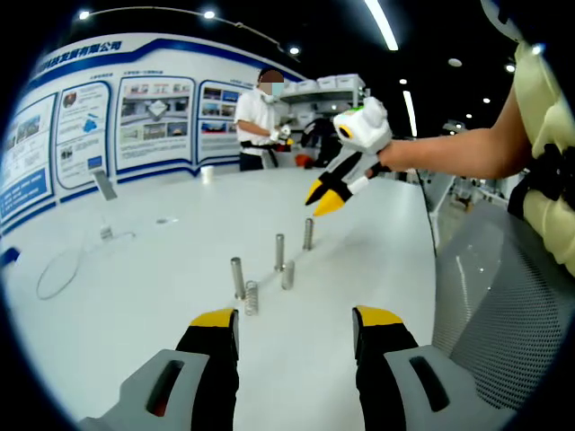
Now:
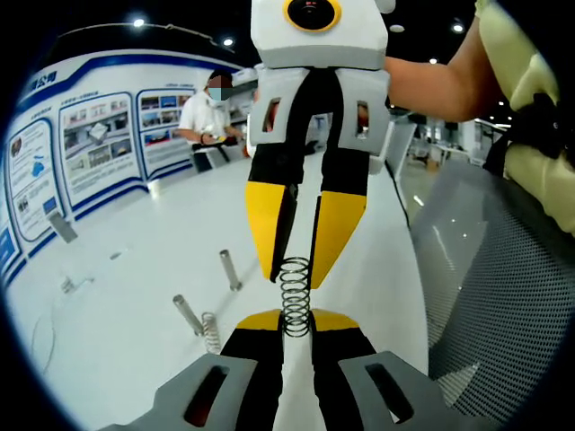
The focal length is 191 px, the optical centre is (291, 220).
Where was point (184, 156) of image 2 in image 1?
[236, 151]
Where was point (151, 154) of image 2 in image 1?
[205, 142]
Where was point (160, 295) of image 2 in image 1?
[206, 261]
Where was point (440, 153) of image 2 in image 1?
[482, 198]
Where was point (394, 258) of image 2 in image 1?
[418, 276]
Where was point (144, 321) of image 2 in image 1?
[185, 278]
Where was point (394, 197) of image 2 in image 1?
[429, 229]
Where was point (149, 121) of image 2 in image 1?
[209, 111]
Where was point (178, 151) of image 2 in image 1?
[231, 145]
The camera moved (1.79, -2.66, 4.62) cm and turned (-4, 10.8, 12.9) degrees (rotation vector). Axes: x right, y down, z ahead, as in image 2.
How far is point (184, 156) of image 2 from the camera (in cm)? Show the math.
Same point in image 1: (236, 151)
Lens distortion: too large to triangulate
Estimated depth ≈ 222.5 cm
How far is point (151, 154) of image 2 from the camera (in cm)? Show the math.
Same point in image 1: (205, 142)
Lens distortion: too large to triangulate
Estimated depth ≈ 172.7 cm
